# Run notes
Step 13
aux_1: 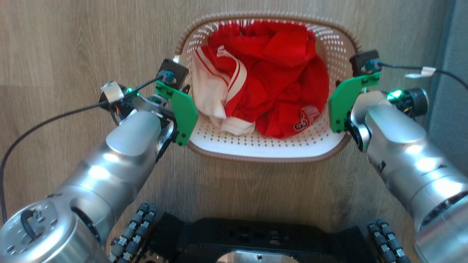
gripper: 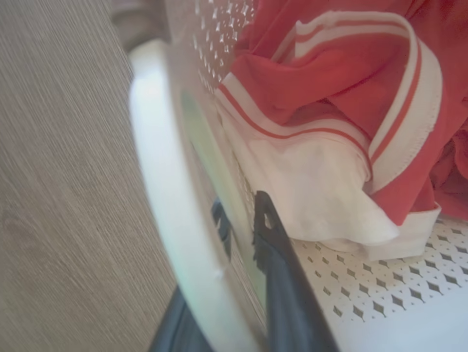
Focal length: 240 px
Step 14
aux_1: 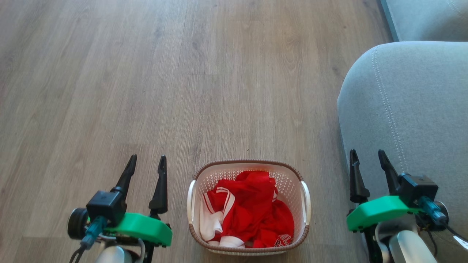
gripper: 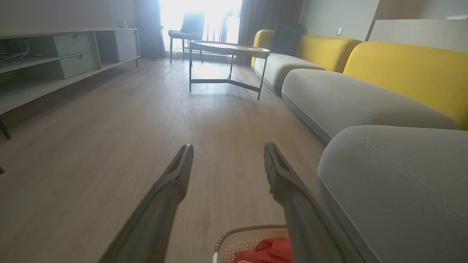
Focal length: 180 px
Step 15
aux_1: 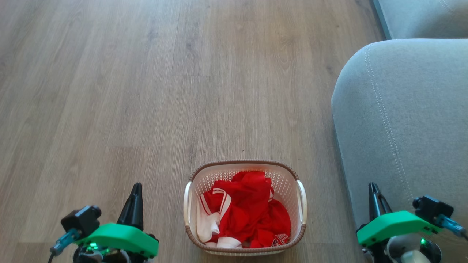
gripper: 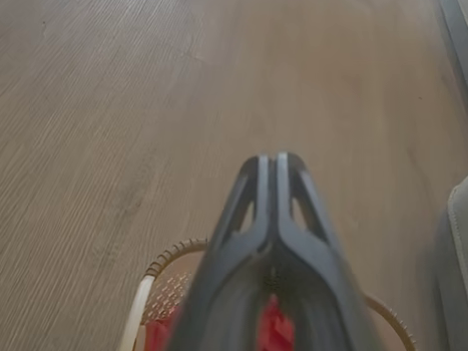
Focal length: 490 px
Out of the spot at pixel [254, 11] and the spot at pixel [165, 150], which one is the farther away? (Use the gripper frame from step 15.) spot at pixel [254, 11]
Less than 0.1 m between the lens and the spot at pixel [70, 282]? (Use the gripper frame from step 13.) No
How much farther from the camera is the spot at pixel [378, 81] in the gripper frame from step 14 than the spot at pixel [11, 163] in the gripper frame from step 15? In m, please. 0.764
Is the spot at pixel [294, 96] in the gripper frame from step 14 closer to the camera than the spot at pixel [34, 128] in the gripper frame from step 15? No
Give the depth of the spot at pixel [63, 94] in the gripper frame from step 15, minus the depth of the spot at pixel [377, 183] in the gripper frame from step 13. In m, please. 0.565
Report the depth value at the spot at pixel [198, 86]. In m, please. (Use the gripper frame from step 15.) 0.814
